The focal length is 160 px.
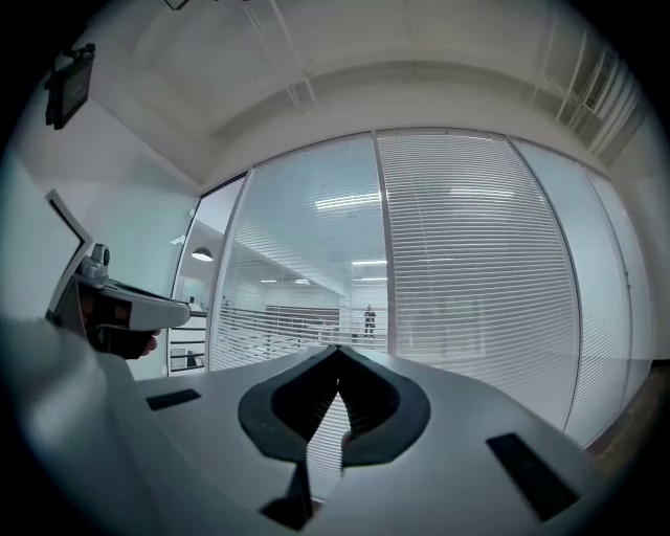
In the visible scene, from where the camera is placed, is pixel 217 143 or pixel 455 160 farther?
pixel 217 143

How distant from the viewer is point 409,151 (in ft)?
2.616

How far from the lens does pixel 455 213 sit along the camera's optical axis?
2.027ft

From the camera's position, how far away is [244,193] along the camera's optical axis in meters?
1.107

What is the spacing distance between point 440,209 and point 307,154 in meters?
0.991

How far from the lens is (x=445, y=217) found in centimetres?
62.7

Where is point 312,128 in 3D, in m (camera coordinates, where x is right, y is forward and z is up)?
(-0.209, 1.143, 1.230)

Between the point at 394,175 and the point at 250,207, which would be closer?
the point at 394,175

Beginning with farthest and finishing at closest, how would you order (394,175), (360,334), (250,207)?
1. (250,207)
2. (394,175)
3. (360,334)

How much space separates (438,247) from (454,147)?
763 mm

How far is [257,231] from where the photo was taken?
924 mm

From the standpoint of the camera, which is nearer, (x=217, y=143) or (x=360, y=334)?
(x=360, y=334)

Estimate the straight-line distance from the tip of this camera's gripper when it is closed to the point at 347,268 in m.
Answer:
0.592

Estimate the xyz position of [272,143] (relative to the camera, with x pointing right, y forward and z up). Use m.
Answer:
(-0.611, 1.250, 1.182)

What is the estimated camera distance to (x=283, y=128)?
1.324m

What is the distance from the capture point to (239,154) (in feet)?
4.696

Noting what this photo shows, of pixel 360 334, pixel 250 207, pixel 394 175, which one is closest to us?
pixel 360 334

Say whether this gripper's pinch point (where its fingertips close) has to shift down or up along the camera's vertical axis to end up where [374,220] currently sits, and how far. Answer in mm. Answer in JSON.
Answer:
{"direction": "up", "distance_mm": 269}

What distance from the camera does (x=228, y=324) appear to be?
789mm

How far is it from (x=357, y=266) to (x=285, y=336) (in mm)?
460

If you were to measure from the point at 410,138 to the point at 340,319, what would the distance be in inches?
46.90

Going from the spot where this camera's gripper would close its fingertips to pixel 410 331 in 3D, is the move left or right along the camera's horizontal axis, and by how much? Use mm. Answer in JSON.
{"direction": "right", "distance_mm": 290}

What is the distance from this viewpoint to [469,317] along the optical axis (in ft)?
1.592

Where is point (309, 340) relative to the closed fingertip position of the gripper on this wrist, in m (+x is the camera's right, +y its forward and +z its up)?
(-0.107, 0.534, -0.270)

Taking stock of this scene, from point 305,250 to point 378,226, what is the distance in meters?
0.374

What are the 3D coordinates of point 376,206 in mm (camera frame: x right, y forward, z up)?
(199, 741, 292)

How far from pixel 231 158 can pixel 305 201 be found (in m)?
1.501
